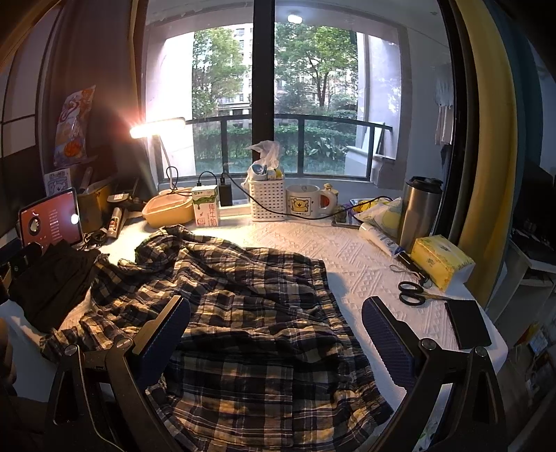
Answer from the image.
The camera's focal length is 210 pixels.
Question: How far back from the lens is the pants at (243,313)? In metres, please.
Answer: It's roughly 0.286 metres from the lens.

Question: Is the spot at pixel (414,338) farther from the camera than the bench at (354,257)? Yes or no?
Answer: No.

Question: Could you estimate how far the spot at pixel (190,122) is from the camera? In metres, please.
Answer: About 1.834 metres from the camera.

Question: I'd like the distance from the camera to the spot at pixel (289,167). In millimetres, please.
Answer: It's roughly 2112 millimetres from the lens.

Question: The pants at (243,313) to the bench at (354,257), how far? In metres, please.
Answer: My estimate is 0.253 metres.

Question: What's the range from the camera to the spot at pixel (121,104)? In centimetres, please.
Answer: I'd say 42.1 centimetres.

